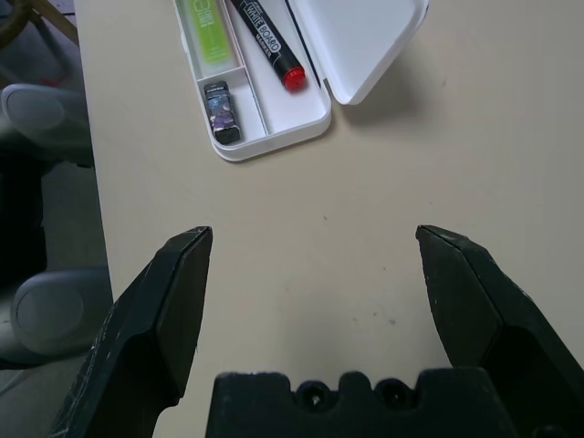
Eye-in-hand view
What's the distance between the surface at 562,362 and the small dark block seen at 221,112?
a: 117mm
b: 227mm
b
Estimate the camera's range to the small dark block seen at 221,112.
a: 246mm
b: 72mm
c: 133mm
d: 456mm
a
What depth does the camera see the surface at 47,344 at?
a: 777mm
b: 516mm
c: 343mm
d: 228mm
c
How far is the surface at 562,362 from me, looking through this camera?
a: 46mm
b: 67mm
b
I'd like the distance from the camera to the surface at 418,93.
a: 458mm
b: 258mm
b
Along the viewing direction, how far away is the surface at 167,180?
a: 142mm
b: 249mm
b
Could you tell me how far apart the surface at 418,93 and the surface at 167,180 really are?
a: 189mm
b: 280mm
a
